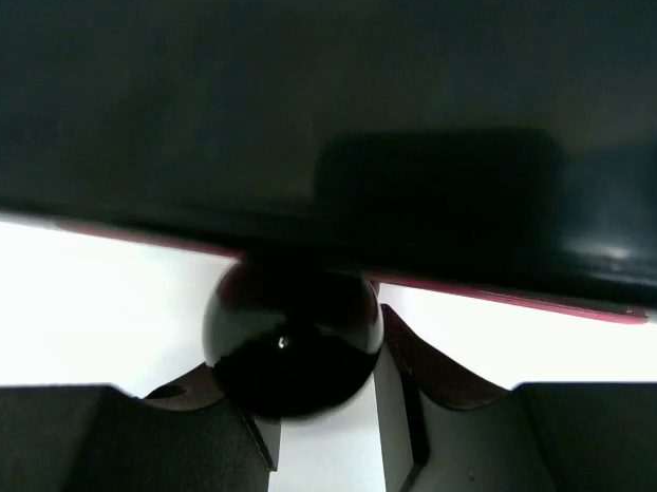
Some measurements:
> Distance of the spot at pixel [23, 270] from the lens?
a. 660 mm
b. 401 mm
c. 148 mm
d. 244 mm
d.
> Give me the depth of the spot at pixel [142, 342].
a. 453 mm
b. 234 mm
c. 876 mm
b.
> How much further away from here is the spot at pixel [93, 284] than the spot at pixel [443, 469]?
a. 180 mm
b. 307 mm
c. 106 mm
a.
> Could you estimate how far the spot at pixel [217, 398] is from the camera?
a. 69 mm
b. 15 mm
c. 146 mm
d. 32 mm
a.
